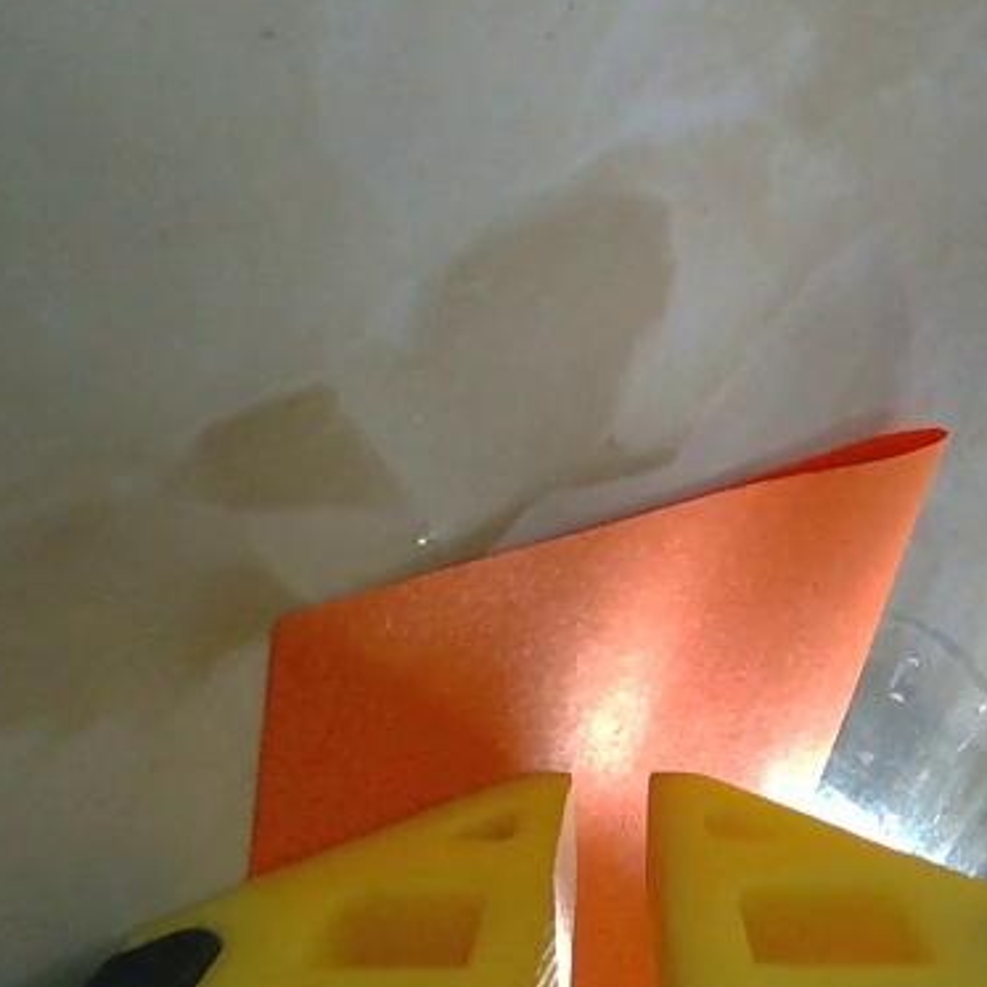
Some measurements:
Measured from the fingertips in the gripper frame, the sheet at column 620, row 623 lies 0.001 m to the right, 0.016 m up and 0.009 m forward.
